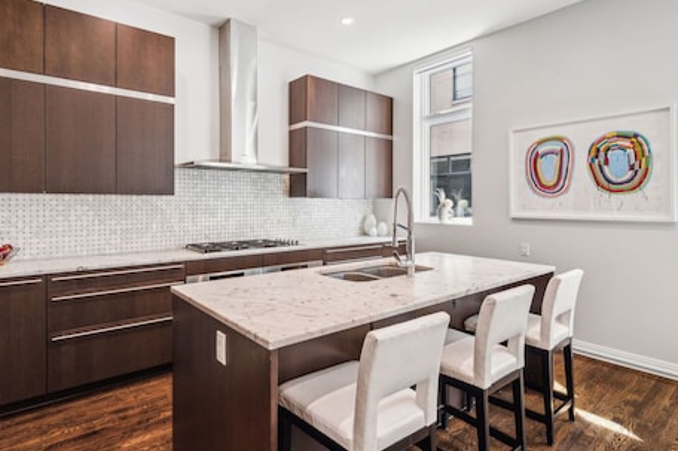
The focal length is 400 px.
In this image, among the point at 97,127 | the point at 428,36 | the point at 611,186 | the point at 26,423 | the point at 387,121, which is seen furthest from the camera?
the point at 387,121

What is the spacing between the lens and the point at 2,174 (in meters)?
2.48

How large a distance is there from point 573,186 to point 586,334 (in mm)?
1263

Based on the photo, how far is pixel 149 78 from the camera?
3.07 meters

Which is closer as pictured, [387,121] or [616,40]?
[616,40]

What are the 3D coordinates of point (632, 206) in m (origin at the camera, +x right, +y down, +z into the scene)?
(2.28, -0.16, 3.25)

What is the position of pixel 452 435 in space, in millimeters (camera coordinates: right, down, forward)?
(620, 1149, 2321)

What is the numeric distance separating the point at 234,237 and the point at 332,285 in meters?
2.26

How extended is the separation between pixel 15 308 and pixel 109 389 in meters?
0.85

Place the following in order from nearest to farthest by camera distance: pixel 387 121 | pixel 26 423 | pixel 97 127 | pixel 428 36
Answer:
pixel 26 423 → pixel 97 127 → pixel 428 36 → pixel 387 121

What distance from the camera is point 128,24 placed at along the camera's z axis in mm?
3226

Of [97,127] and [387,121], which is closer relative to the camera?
[97,127]

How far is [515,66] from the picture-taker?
3.87 m

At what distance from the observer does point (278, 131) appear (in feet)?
14.5

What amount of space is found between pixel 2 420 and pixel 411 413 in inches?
99.1

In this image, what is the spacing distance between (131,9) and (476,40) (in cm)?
331

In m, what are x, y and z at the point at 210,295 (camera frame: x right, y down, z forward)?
(-0.58, 0.31, 1.81)

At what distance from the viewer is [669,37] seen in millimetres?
3033

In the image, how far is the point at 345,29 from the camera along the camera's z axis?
12.9 ft

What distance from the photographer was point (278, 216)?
443 centimetres

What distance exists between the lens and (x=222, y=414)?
5.12 ft

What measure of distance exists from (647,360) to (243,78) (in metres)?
4.12
